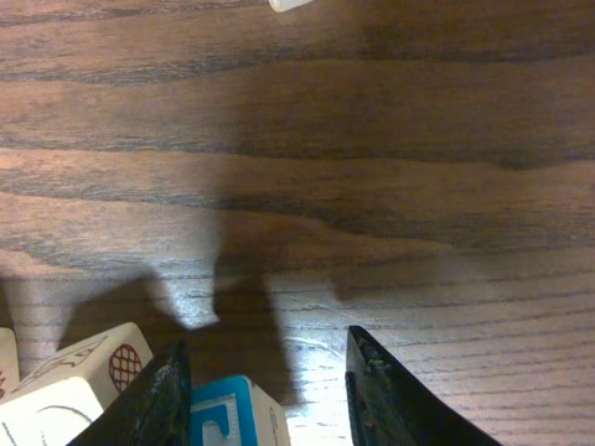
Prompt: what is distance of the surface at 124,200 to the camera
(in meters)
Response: 0.108 metres

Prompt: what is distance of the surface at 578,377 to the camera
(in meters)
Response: 0.116 metres

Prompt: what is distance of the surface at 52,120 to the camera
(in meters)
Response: 0.104 metres

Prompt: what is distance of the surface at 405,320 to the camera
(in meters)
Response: 0.113 metres

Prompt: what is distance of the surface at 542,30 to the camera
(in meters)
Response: 0.102 metres

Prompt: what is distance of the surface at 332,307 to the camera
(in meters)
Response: 0.113 metres

